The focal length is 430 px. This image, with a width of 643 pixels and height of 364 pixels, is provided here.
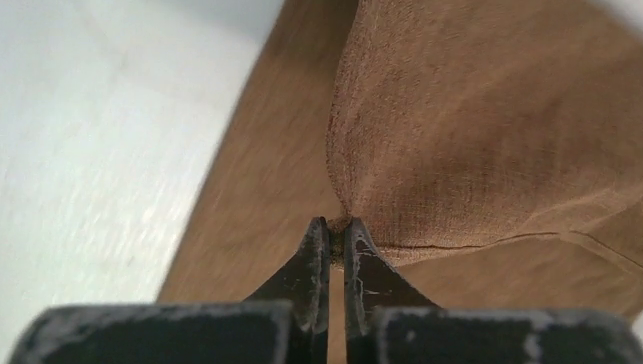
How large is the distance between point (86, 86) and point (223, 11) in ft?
0.192

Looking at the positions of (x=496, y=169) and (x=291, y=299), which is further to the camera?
(x=496, y=169)

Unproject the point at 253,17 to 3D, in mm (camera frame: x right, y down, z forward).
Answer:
(-27, -66, 172)

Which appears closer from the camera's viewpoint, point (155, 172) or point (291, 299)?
point (291, 299)

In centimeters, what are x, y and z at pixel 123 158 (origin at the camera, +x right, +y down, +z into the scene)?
(-8.1, -1.0, 18.1)

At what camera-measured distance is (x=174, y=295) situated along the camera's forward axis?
223mm

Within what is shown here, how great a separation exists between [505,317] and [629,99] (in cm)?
29.9

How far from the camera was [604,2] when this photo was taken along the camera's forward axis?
0.228 meters

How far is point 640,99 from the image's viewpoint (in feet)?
0.866

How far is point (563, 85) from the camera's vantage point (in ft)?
0.778

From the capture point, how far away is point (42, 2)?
5.82 inches

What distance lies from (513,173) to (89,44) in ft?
0.692

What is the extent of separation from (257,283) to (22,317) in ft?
0.349

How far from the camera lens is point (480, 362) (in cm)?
3.1

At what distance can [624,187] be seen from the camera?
0.910 ft

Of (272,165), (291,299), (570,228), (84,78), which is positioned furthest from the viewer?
(570,228)

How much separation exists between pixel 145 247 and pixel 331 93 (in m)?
0.112

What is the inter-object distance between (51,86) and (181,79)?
0.045 m

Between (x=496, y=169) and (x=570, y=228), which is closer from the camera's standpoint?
(x=496, y=169)

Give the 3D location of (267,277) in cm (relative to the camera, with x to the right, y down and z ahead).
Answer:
(-2.9, 5.2, 23.9)

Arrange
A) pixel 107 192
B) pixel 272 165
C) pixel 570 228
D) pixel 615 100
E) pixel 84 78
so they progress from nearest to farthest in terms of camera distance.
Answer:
1. pixel 84 78
2. pixel 107 192
3. pixel 272 165
4. pixel 615 100
5. pixel 570 228

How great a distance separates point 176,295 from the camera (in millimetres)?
223

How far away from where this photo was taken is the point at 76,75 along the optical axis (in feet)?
0.530
